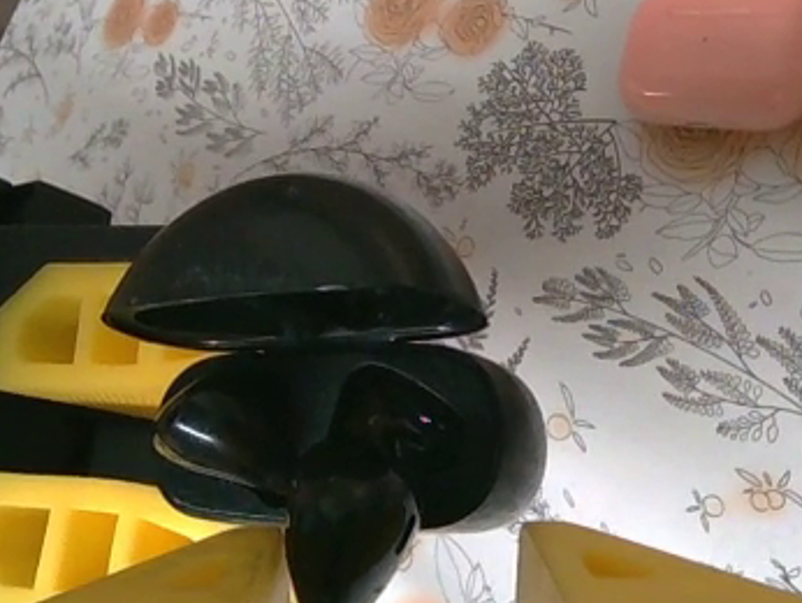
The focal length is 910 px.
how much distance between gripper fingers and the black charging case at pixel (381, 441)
Around 1.3 cm, I'd say.
